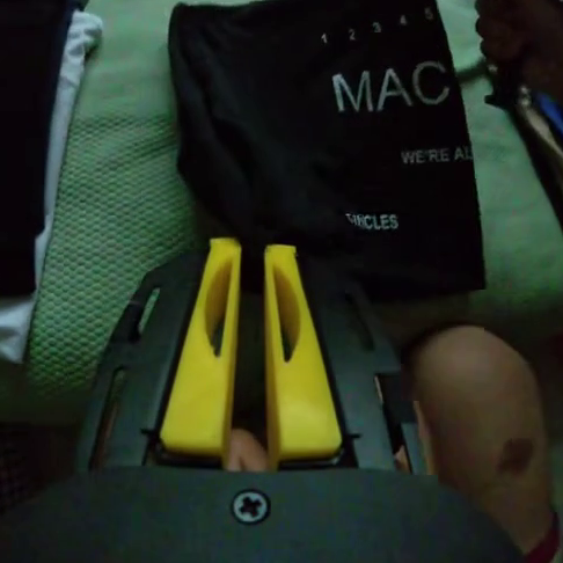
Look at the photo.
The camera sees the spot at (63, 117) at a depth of 11.4 inches.
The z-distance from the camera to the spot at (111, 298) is 11.0 inches.
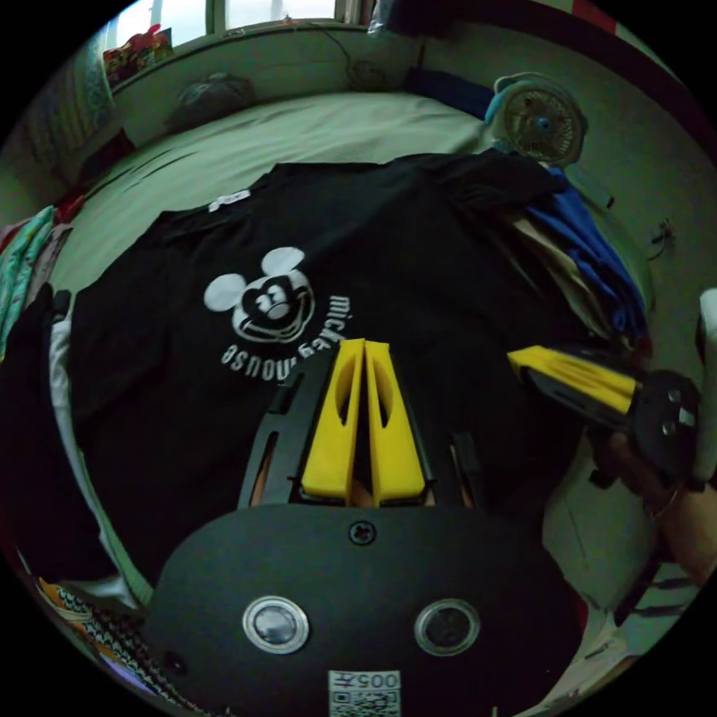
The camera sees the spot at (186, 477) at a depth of 7.3 inches.
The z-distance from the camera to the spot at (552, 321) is 10.3 inches.
